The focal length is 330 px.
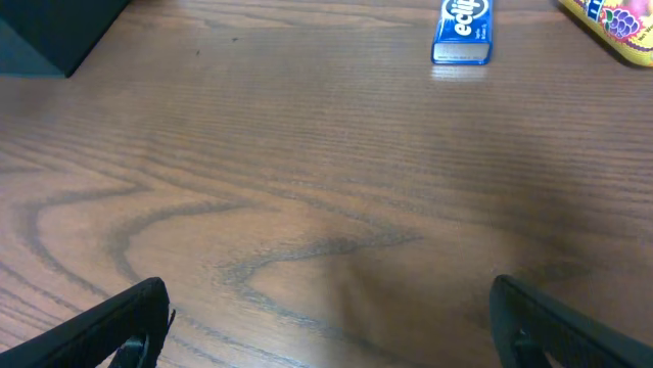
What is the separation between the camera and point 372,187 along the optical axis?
0.678 ft

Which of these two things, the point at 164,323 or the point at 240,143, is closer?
the point at 164,323

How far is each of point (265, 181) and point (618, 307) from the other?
198 millimetres

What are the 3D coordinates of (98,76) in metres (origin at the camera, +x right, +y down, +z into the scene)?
(-0.228, -0.108, 0.326)

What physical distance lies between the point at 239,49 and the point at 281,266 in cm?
20.8

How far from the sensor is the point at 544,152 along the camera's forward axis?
19.5 cm

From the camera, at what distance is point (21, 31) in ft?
0.946

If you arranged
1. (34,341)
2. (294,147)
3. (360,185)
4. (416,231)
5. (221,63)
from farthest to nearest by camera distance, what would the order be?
(221,63), (294,147), (360,185), (416,231), (34,341)

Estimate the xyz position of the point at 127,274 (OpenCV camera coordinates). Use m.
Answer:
(-0.129, 0.059, 0.212)

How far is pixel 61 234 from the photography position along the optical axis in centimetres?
23.9

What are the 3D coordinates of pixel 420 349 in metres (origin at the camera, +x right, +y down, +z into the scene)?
(0.045, 0.080, 0.160)

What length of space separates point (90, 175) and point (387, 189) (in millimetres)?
235

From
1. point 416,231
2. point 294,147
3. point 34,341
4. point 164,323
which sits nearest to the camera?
point 34,341

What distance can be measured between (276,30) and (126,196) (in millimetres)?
192

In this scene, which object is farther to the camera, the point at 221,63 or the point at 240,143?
the point at 221,63

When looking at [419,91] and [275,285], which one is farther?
[419,91]

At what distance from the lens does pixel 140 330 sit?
8.5 cm

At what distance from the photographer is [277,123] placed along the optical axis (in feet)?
0.815

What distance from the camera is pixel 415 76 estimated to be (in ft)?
0.797

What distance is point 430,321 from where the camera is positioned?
0.165 m

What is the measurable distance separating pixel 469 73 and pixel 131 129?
10.75 inches

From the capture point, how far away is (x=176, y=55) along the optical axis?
0.316m

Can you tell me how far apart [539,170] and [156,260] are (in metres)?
0.240
